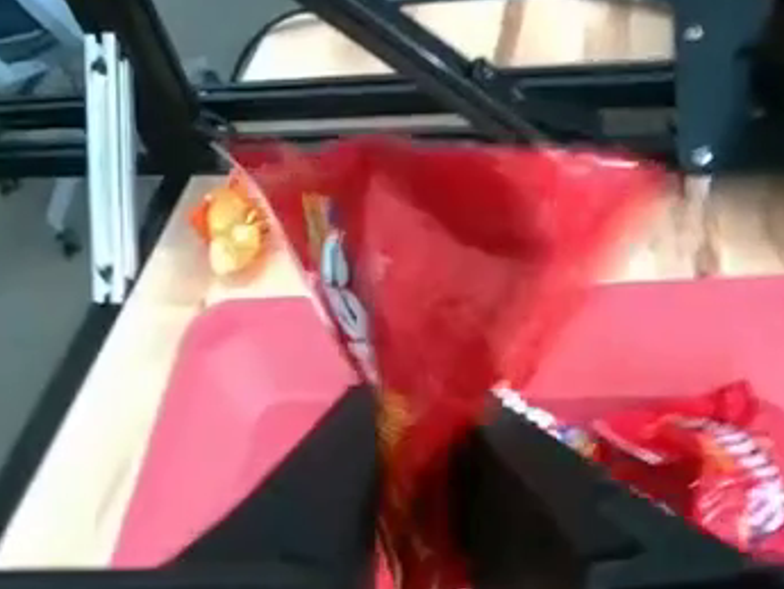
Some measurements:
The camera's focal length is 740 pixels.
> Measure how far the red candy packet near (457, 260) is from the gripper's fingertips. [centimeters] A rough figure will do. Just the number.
3
